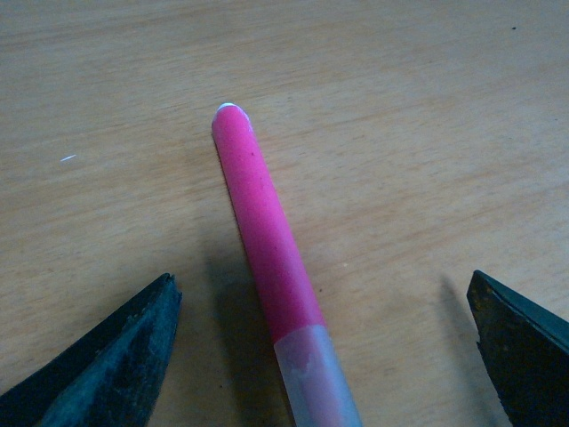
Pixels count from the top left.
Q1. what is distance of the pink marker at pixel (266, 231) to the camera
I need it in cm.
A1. approx. 11.1 cm

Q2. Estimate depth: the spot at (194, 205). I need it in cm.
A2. approx. 13.2 cm

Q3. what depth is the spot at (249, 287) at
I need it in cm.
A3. approx. 11.4 cm

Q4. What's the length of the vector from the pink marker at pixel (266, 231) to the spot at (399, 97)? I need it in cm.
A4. approx. 11.1 cm

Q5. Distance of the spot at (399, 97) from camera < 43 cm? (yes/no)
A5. yes

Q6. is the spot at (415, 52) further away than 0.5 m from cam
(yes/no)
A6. no

